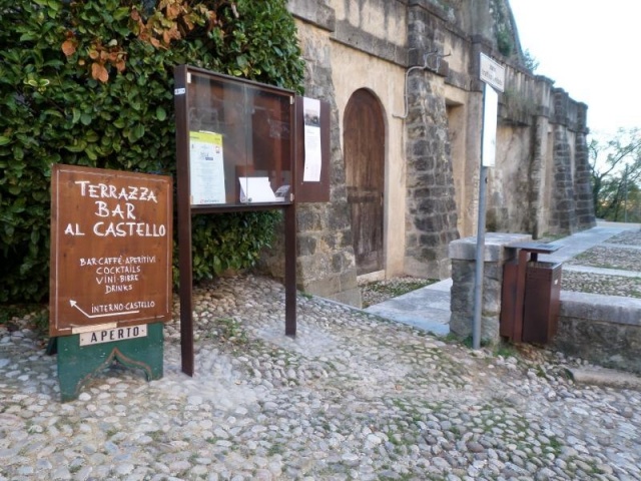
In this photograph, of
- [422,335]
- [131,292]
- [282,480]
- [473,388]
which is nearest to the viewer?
[282,480]

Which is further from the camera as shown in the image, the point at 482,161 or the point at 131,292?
the point at 482,161

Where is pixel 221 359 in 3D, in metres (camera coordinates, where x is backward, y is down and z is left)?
(-3.54, 0.80, 0.66)

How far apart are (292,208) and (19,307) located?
2.11 metres

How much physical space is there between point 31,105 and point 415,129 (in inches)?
239

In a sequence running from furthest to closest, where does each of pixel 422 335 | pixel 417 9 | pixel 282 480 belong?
1. pixel 417 9
2. pixel 422 335
3. pixel 282 480

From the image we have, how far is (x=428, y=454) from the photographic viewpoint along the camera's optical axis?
9.34 ft

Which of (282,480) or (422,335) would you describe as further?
(422,335)

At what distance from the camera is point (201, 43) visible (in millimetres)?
3666

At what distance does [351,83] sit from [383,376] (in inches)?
177

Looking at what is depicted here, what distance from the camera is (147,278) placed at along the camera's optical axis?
298cm

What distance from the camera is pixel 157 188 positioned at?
3.03 metres

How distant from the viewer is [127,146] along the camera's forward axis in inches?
135

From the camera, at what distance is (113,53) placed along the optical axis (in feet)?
10.3

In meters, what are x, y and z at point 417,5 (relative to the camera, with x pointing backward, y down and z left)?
(-8.01, -3.56, -1.47)

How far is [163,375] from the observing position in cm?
315

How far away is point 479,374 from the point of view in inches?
160

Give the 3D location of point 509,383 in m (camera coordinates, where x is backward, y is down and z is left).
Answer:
(-4.05, 1.10, -1.45)

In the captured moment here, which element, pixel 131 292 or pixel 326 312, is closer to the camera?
pixel 131 292

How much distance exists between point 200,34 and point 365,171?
4190 mm

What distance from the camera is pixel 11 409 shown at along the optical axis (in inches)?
99.9

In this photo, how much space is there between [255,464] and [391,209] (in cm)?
598

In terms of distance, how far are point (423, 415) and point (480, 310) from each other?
1401mm
